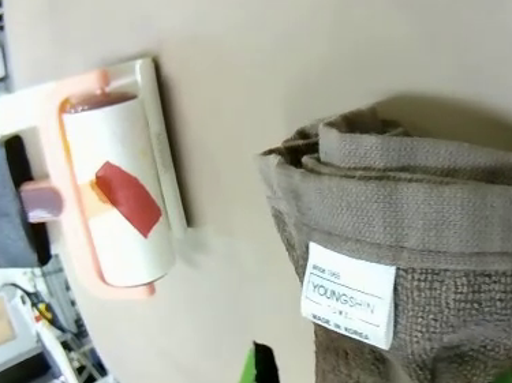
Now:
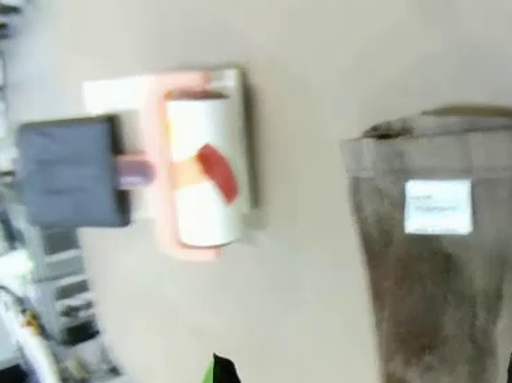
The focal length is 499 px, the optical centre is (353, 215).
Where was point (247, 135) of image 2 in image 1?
[170, 140]
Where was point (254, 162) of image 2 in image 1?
[182, 173]
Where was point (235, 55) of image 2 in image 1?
[146, 41]
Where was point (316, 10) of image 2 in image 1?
out of view
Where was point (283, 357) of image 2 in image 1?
out of view
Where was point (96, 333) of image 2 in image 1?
hidden
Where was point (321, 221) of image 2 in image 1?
[260, 249]
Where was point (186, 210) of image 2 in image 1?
[102, 243]
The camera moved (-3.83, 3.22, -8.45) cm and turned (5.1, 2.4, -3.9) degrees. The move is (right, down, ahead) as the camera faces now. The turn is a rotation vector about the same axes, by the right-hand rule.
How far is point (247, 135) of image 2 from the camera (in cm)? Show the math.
In image 1: (170, 140)
Lens distortion: too large to triangulate
Depth ≈ 36.0 cm
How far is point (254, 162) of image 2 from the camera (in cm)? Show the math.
In image 1: (182, 173)
Lens distortion: too large to triangulate
Depth ≈ 36.3 cm
